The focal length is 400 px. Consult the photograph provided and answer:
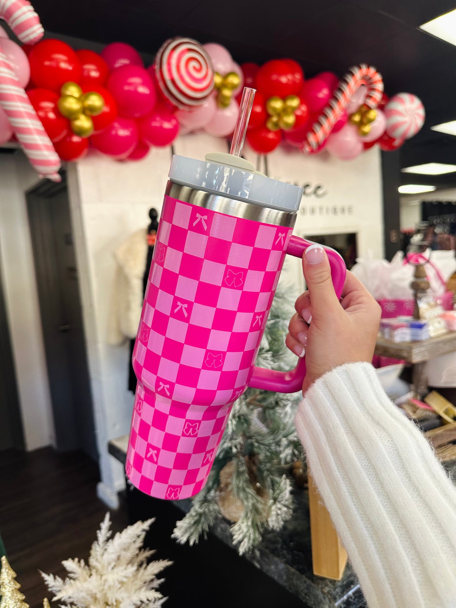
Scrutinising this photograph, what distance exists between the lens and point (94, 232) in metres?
2.26

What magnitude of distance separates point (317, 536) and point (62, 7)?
93.6 inches

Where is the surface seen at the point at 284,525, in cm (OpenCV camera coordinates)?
(10, 41, 75)

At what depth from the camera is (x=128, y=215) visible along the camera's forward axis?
7.79 feet

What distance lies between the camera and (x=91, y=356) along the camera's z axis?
239 centimetres

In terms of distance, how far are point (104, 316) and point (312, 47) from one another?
6.90 feet

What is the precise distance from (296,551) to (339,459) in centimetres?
36

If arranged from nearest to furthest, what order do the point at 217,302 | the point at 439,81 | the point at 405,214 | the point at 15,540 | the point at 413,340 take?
the point at 217,302
the point at 413,340
the point at 15,540
the point at 439,81
the point at 405,214

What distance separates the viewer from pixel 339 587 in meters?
0.61

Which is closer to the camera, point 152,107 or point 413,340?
point 413,340

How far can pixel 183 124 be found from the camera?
2246 mm

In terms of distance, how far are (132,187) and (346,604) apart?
2231 millimetres

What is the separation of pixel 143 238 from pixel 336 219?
6.15 feet

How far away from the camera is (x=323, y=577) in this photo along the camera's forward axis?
63 centimetres

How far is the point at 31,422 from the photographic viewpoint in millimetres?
3137

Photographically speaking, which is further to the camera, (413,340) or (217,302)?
(413,340)

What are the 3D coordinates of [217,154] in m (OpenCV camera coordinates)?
(-0.01, -0.15, 0.41)

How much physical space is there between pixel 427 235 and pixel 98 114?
9.22 feet

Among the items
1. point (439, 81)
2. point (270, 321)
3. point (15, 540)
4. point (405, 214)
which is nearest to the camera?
point (270, 321)

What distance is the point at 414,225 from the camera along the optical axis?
14.0ft

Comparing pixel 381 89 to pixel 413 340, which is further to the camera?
pixel 381 89

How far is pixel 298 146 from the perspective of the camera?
2779 millimetres

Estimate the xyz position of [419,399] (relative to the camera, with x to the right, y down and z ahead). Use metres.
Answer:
(0.53, 0.27, 1.11)
